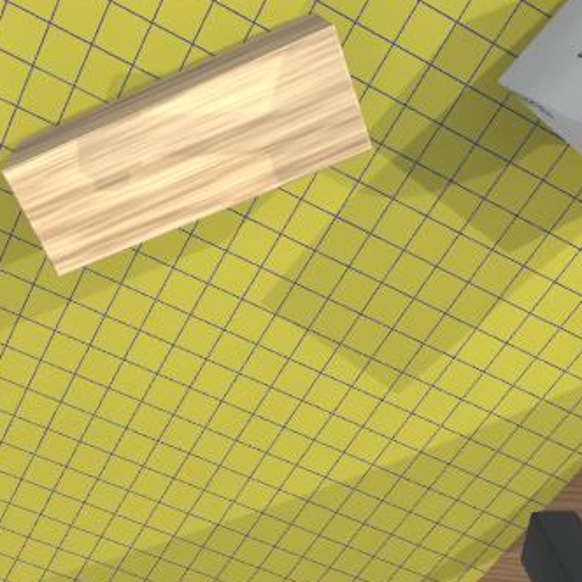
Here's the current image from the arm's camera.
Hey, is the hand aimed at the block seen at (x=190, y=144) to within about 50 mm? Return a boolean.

True

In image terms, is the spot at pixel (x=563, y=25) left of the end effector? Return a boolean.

False

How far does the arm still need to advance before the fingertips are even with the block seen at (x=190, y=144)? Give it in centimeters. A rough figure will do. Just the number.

15

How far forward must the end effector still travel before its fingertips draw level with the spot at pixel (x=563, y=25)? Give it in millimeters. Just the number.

180

